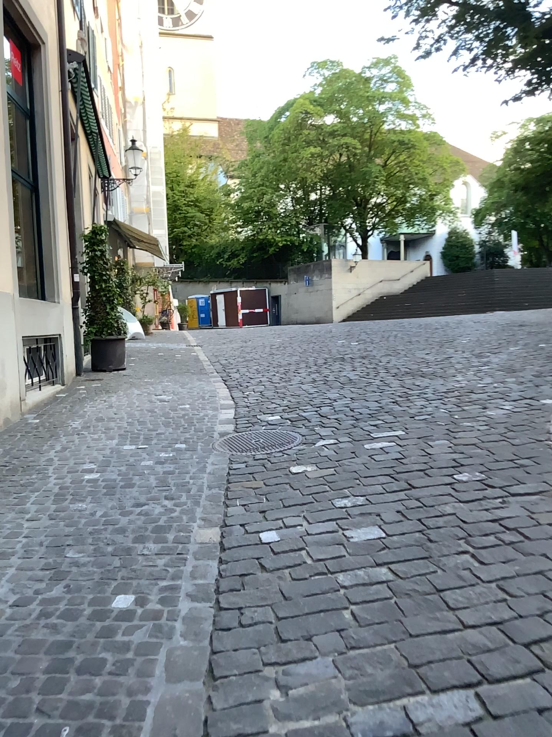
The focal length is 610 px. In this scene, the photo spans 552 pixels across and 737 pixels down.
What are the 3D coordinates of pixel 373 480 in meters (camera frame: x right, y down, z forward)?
(0.61, 0.74, 3.76)

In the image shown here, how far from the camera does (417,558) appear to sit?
2.70m

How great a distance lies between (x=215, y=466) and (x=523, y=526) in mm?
2032

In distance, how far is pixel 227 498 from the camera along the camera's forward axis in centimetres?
360

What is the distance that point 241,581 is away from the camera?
8.47ft

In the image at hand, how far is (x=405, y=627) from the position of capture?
2188mm

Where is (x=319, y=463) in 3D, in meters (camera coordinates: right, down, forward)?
(0.30, 0.70, 4.18)

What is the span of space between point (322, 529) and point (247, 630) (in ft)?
3.04

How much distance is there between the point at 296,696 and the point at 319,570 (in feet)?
2.68

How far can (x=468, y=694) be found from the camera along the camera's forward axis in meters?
1.83

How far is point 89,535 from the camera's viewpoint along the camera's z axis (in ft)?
10.1

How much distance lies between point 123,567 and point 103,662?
691 millimetres

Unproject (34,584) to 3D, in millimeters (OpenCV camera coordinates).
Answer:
(-1017, 947, 2592)

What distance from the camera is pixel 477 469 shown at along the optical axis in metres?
3.85

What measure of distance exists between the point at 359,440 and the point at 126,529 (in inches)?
83.0

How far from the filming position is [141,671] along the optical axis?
2.00m

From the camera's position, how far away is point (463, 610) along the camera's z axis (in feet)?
7.48
